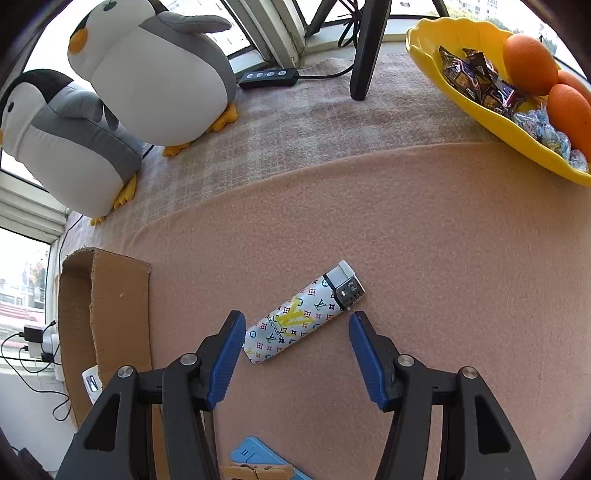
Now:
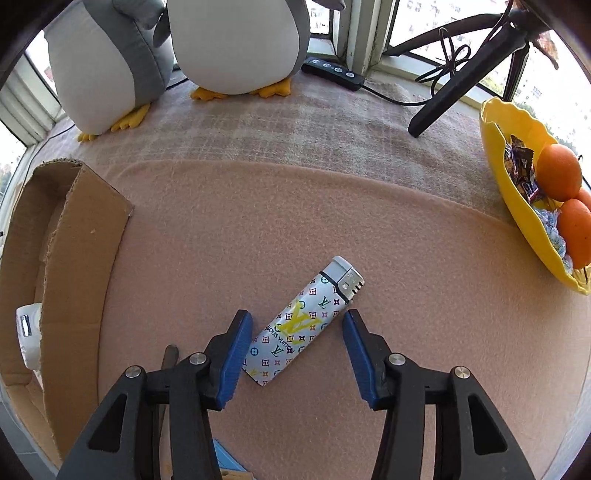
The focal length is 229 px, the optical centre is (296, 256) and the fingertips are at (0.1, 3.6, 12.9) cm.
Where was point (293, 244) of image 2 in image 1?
[271, 250]
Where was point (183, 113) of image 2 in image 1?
[162, 172]
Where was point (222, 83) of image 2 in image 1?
[178, 136]
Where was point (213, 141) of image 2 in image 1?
[191, 188]
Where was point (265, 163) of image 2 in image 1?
[232, 189]
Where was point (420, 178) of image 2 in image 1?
[376, 138]
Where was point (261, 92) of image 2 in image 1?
[214, 127]
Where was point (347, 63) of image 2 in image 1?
[278, 62]
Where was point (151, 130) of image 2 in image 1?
[143, 196]
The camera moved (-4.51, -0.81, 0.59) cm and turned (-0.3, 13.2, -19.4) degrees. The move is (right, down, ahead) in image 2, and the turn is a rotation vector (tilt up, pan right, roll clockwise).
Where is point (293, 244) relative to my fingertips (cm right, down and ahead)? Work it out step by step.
Same point in image 1: (271, 250)
Lens distortion: small
Without the rotation = (271, 250) rotated by (0.3, -13.2, 19.4) degrees = (220, 231)
Parallax in x = 220 − 293 = -73 px
Pixels from centre = 220 − 296 = -76 px
Depth = (focal length × move right − pixels from centre × move ahead) / parallax = (229 × (-4.51) − (-76) × 0.59) / (-73) = (-1032.79 − (-44.84)) / (-73) = -987.95 / (-73) = 13.5 cm
Right of the camera = (x − centre x) × depth / focal length = (293 − 296) × 13.5 / 229 = -0.2 cm
Down from the camera = (y − centre y) × depth / focal length = (244 − 256) × 13.5 / 229 = -0.7 cm
Offset = (right, down, depth) − fingertips = (-0.2, -0.7, 13.5) − (0.1, 3.6, 12.9) = (-0.3, -4.3, 0.6) cm
Would the fingertips close on that exact spot? no
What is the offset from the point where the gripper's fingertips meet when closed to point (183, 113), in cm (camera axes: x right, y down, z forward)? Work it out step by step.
Same point in image 1: (162, 172)
Lens distortion: too large to triangulate
Estimated depth ≈ 17.5 cm
Right of the camera ≈ -11.4 cm
Down from the camera ≈ -14.4 cm
Offset = (right, down, depth) − fingertips = (-11.4, -14.4, 17.5) − (0.1, 3.6, 12.9) = (-11.5, -18.0, 4.6) cm
Would the fingertips close on that exact spot? no
